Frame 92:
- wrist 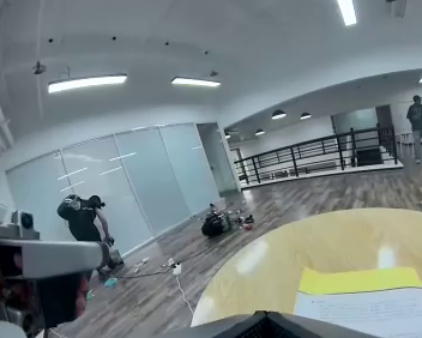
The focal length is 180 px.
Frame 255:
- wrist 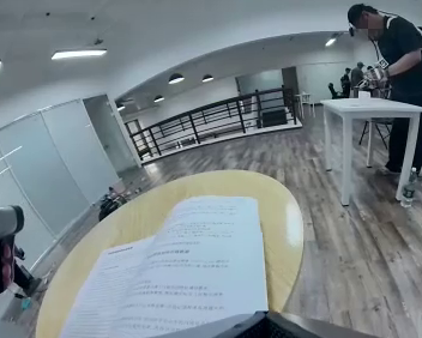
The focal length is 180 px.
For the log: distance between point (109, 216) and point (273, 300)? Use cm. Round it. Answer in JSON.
{"result_cm": 57}
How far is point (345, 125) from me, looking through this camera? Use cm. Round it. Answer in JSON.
{"result_cm": 99}
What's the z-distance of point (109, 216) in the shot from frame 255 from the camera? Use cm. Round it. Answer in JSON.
{"result_cm": 57}
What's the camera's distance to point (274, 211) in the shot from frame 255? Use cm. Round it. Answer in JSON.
{"result_cm": 28}
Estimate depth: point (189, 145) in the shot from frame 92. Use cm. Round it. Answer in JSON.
{"result_cm": 520}
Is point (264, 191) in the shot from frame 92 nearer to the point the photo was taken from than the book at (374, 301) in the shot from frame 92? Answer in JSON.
{"result": false}
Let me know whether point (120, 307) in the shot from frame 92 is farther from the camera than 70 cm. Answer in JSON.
{"result": true}
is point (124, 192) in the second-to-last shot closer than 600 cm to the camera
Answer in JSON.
{"result": true}
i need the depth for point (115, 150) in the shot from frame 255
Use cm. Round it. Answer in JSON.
{"result_cm": 560}
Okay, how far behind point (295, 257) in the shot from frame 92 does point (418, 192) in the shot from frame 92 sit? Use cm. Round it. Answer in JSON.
{"result_cm": 115}
